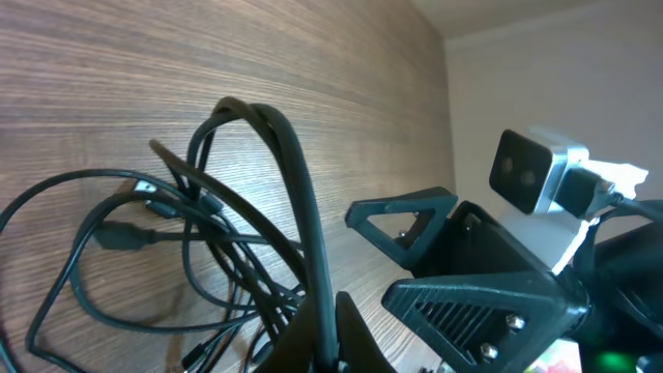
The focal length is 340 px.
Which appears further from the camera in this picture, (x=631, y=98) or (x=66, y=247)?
(x=631, y=98)

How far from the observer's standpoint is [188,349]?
23.0 cm

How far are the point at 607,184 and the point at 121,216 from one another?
0.867ft

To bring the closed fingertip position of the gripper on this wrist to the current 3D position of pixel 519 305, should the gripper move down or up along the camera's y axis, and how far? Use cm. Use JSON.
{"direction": "down", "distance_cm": 2.2}

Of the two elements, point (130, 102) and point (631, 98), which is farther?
point (631, 98)

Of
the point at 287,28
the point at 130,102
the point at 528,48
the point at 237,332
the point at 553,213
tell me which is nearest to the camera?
the point at 553,213

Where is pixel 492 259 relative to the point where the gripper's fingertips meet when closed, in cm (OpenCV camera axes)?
(9.7, 0.9, 10.4)

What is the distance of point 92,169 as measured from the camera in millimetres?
186

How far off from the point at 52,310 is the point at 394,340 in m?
0.47

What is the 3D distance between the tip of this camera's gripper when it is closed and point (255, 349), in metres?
0.22

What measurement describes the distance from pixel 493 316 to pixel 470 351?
0.02m

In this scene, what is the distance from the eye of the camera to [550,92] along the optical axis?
0.81m

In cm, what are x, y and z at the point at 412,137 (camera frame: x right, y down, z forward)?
(15.6, -9.8, 65.3)

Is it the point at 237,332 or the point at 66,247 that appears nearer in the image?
the point at 66,247

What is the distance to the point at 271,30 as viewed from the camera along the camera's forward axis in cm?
31.9

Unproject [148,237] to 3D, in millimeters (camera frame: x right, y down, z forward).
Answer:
(-116, 32, 211)

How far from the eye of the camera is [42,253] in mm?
166

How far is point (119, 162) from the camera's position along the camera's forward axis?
0.652 feet

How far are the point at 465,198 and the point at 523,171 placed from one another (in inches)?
30.71

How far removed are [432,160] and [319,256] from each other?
730mm

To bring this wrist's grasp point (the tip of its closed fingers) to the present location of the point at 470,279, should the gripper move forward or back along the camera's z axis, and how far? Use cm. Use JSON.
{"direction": "forward", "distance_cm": 6.5}

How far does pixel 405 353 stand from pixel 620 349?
0.39 meters

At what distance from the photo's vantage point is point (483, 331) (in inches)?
6.62

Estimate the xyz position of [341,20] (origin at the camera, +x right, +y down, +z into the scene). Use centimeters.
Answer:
(1.2, -21.7, 43.4)

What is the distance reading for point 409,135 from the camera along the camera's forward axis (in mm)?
636

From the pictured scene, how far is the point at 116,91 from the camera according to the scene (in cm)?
19.9

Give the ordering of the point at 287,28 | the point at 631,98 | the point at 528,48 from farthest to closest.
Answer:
1. the point at 528,48
2. the point at 631,98
3. the point at 287,28
